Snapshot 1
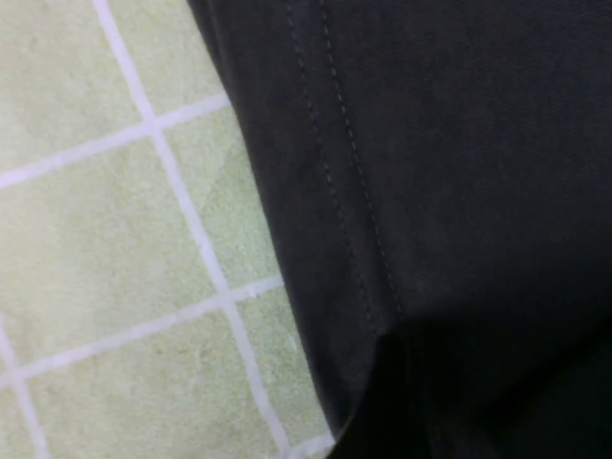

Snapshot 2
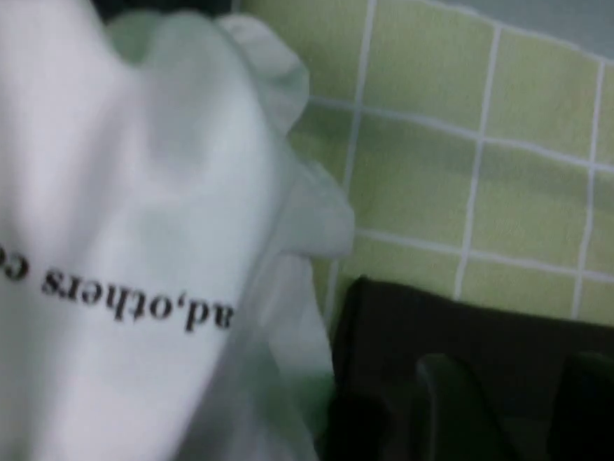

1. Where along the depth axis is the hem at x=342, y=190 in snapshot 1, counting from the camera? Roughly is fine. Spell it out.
one hundred sixteen millimetres
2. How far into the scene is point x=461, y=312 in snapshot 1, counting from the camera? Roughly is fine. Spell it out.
one hundred sixteen millimetres
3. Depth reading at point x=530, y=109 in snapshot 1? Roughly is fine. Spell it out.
one hundred ten millimetres
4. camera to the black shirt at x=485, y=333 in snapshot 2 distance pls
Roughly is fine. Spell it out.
two hundred fifteen millimetres
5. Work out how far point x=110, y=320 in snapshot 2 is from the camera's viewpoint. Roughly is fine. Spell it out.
ninety-one millimetres
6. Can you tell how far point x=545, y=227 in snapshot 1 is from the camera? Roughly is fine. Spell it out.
one hundred twelve millimetres
